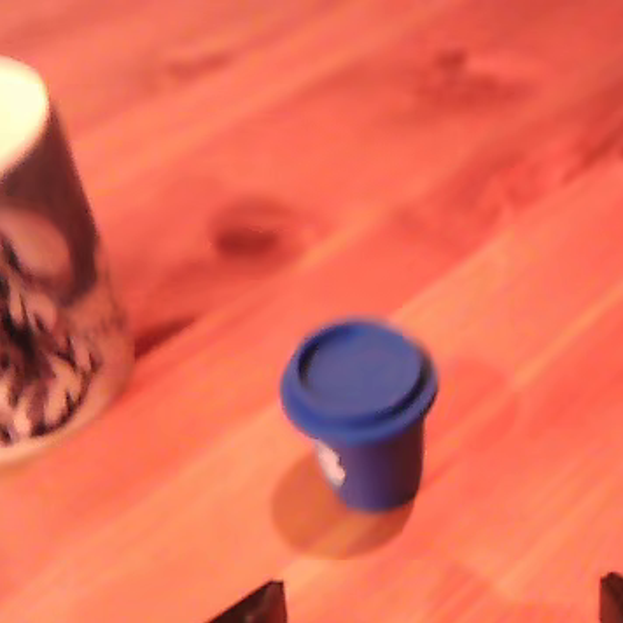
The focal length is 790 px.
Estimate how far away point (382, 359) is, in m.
0.180
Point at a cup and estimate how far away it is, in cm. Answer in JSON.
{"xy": [357, 380], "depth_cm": 17.6}
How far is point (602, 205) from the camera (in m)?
0.280
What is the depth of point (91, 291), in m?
0.212
